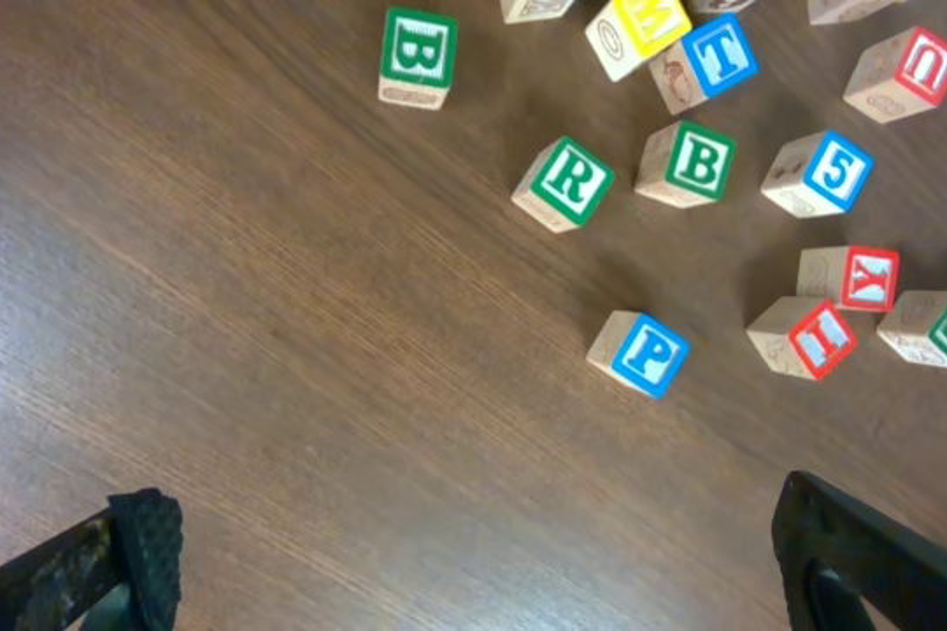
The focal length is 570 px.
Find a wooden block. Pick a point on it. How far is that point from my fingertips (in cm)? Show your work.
Where the fingertips would meet: at (454, 518), depth ≈ 9.5 cm
Wooden block: at (905, 70), depth ≈ 27.7 cm
Forward = object depth - fingertip depth = 27.7 - 9.5 = 18.2 cm
Right of the fingertips ≈ 22.0 cm
Down from the fingertips ≈ -15.5 cm
Distance = √(forward² + right² + down²) = √(18.2² + 22.0² + (-15.5)²) = 32.5 cm
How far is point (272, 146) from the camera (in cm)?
26.1
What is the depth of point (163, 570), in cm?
8.6
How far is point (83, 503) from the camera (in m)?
0.257
